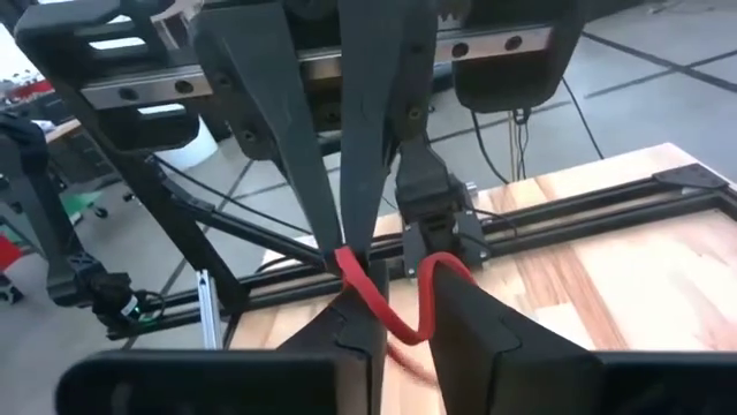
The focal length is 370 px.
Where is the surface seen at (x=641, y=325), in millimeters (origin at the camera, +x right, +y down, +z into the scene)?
(296, 126, 403)

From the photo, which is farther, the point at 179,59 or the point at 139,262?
the point at 139,262

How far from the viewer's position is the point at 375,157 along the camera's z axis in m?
0.101

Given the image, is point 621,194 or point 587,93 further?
point 587,93

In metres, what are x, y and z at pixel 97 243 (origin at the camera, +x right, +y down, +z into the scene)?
(-2.541, 0.313, 3.450)

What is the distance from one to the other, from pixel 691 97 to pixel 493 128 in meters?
1.197

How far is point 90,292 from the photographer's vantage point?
24.87 inches

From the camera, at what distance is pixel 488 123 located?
9.132 ft

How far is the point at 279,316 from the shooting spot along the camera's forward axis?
60.5 centimetres

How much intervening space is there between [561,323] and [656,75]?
3145mm

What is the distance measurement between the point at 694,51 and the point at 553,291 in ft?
11.445

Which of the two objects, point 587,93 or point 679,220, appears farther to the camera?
point 587,93

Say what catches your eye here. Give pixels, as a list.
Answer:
- red rubber band (392, 314)

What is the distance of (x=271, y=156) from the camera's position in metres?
0.143

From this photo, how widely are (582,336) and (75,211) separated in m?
4.808

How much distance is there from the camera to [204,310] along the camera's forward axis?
57.6 cm

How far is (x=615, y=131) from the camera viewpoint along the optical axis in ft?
7.545

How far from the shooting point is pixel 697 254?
449 millimetres
